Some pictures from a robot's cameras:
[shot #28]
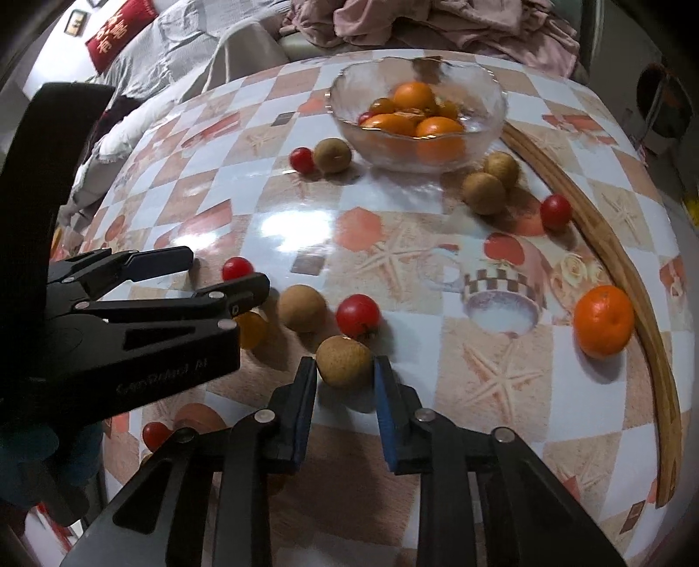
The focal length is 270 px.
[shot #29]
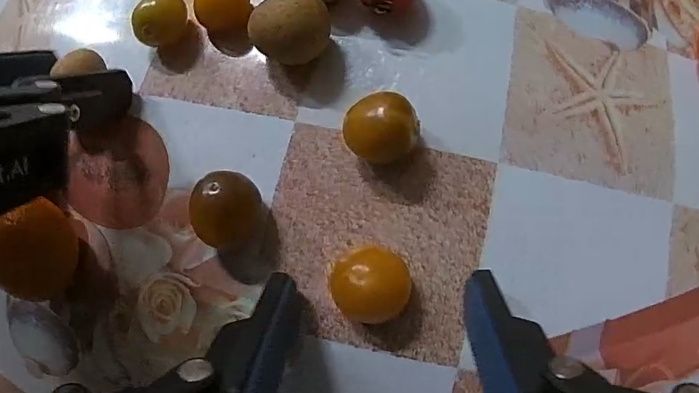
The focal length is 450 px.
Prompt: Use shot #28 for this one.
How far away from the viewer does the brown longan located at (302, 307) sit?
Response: 12.8 cm

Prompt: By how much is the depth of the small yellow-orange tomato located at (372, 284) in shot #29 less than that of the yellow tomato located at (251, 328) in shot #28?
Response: 2.9 cm

